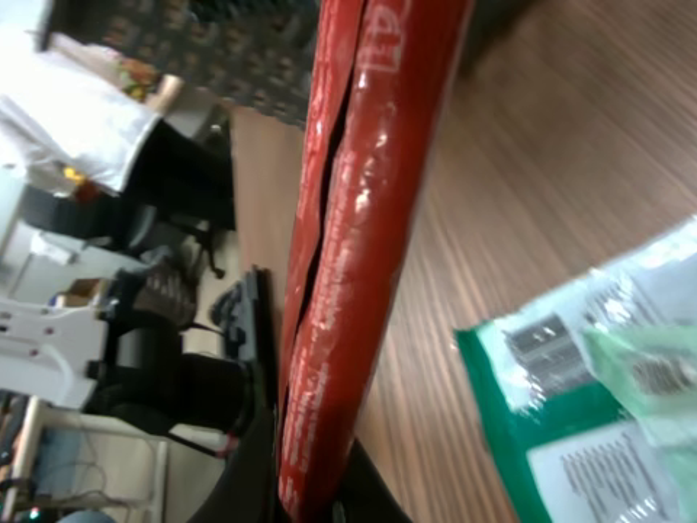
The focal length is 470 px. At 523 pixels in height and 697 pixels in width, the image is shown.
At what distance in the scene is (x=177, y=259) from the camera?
3.057 m

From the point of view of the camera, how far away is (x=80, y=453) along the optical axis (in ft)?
8.411

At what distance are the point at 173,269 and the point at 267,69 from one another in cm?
283.2

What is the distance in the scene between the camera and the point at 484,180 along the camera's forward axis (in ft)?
1.108

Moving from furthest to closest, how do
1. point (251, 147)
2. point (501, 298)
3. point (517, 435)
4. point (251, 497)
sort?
point (251, 147)
point (501, 298)
point (517, 435)
point (251, 497)

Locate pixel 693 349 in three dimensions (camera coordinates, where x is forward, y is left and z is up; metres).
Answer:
(0.179, -0.122, -0.031)

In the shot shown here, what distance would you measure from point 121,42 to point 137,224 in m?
2.335

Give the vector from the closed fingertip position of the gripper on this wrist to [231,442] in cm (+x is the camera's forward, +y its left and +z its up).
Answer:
(30.8, 9.3, -12.3)

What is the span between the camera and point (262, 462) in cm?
7.0

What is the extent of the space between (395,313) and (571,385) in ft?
0.478

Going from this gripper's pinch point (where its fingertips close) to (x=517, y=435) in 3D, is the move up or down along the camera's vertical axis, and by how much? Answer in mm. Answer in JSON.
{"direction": "down", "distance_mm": 53}

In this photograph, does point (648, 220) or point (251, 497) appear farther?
point (648, 220)

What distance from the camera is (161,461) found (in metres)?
2.268

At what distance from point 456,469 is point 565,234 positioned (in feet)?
0.493

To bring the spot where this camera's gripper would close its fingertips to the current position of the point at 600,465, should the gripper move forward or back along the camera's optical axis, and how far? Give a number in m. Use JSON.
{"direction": "forward", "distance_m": 0.124}

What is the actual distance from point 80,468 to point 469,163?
2.972 metres

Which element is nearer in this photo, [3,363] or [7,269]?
[3,363]

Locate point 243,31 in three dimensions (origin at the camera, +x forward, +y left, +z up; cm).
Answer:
(33.1, 7.6, 16.6)

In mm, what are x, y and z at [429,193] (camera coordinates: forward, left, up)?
(375, -62, 53)

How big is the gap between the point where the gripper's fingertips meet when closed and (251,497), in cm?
3.4

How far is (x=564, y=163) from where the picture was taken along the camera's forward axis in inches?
11.65

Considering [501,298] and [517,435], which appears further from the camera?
[501,298]

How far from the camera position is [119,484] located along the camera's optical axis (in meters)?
2.381

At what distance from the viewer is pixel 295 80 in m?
0.375

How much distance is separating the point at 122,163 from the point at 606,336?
1.991 metres

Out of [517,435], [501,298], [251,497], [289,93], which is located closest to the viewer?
[251,497]

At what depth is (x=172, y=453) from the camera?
2306 mm
